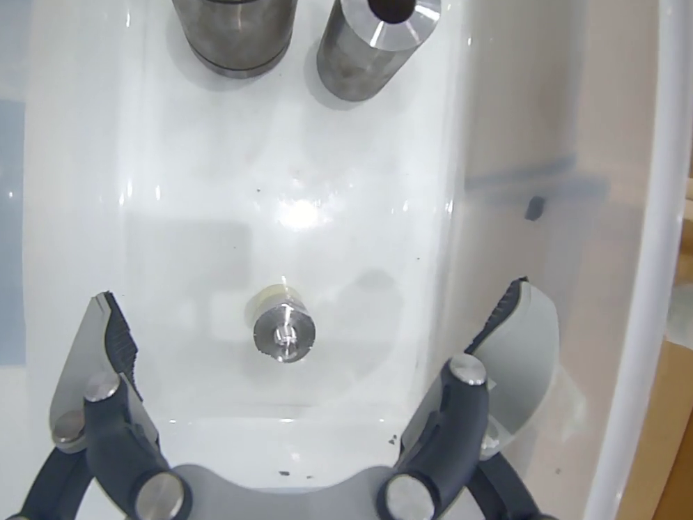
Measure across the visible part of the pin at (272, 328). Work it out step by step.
Actual span ≈ 2.4 cm
Edges: (253, 339), (307, 310)
Apparent span = √((307 - 253)² + (339 - 310)²) = 61 px
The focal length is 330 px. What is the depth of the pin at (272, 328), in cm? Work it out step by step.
Distance = focal length · actual span / apparent span = 330 · 2.4 / 61 = 13.0 cm
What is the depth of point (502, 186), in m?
0.146
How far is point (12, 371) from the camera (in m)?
0.167
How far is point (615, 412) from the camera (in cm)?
9.5
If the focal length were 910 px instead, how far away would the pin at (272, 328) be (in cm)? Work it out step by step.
Distance = focal length · actual span / apparent span = 910 · 2.4 / 61 = 35.8 cm
